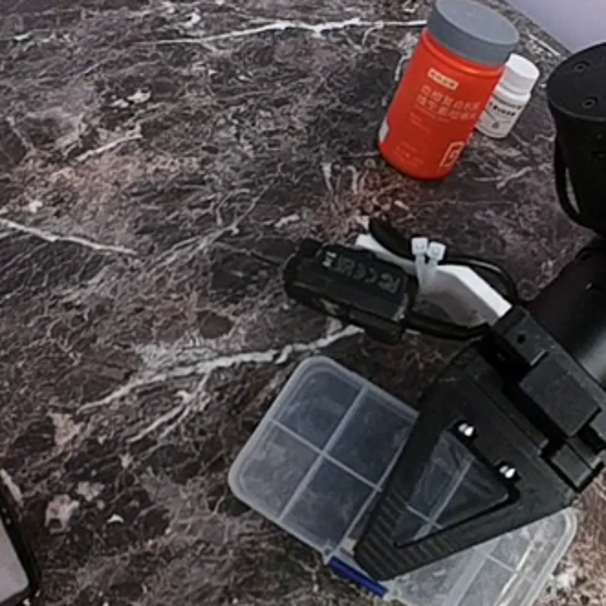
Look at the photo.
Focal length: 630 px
In this image, is the orange bottle narrower than 0.033 m?
(A) Yes (B) No
Answer: B
At what distance from the camera does the orange bottle appear?
(A) 0.310 m (B) 0.598 m
Answer: A
